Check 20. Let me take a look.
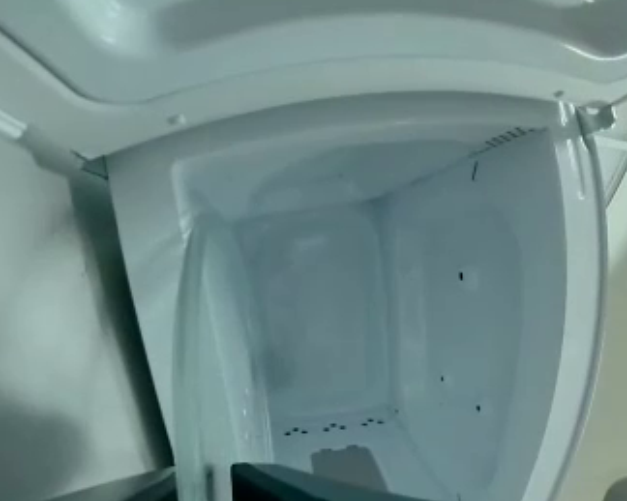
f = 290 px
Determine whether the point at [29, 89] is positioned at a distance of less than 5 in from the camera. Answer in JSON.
{"value": true}

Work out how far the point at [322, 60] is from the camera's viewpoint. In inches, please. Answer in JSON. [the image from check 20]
{"value_in": 3.8}

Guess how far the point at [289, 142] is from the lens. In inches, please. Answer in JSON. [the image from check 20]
{"value_in": 5.3}

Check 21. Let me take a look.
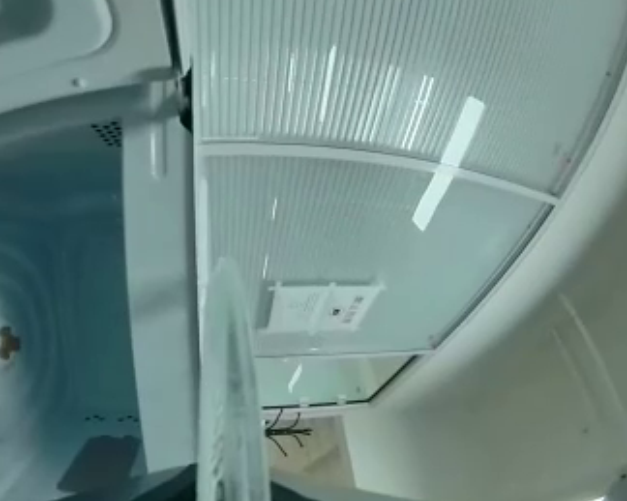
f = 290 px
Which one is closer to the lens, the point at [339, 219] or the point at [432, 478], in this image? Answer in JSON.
{"value": "point at [339, 219]"}

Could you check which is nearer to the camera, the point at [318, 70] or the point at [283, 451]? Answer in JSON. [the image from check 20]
{"value": "point at [318, 70]"}

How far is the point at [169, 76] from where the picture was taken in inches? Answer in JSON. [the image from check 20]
{"value_in": 3.2}

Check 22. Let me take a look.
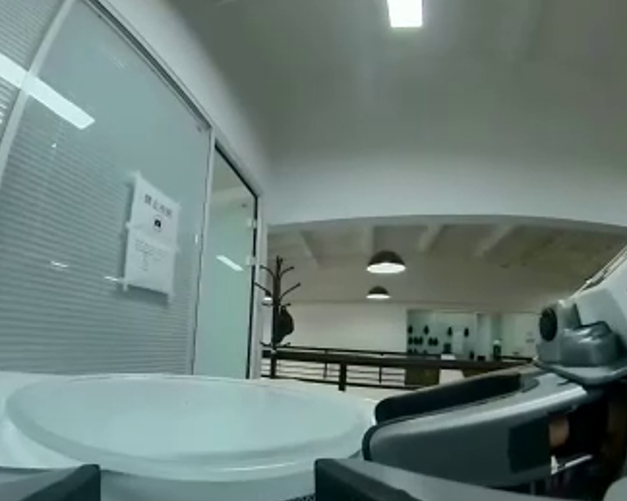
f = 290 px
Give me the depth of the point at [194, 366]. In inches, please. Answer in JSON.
{"value_in": 50.9}

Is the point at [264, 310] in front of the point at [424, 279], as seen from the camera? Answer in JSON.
{"value": true}

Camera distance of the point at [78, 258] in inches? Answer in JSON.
{"value_in": 27.8}

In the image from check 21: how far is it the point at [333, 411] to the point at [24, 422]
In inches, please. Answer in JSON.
{"value_in": 93.0}

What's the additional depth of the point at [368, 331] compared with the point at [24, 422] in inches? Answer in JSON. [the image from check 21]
{"value_in": 51.4}

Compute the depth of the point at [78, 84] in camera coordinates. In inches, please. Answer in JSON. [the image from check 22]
{"value_in": 29.8}

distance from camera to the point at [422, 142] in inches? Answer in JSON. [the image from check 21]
{"value_in": 34.3}

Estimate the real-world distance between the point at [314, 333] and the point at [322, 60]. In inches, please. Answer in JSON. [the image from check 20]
{"value_in": 11.4}

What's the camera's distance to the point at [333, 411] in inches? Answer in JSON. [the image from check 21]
{"value_in": 86.0}

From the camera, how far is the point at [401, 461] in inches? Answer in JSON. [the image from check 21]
{"value_in": 81.8}

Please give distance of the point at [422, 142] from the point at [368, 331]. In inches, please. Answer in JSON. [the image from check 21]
{"value_in": 36.2}

